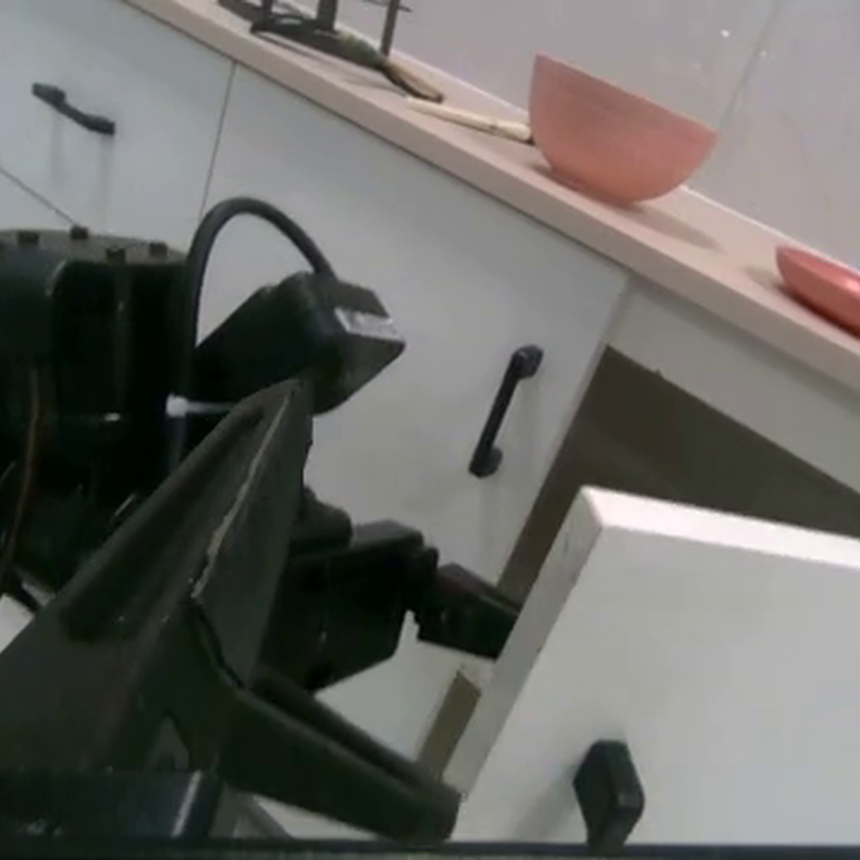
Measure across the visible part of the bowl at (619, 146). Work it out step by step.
True span ≈ 12.5 cm
Edge pixels: (529, 108), (687, 176)
Apparent span = √((687 - 529)² + (176 - 108)²) = 172 px
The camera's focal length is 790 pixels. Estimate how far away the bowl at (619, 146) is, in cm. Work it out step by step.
Depth = focal length · true span / apparent span = 790 · 12.5 / 172 = 57.4 cm
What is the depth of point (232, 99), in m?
0.647
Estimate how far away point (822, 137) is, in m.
0.967
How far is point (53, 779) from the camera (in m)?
0.061
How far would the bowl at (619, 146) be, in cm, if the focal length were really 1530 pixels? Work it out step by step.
Depth = focal length · true span / apparent span = 1530 · 12.5 / 172 = 111.2 cm
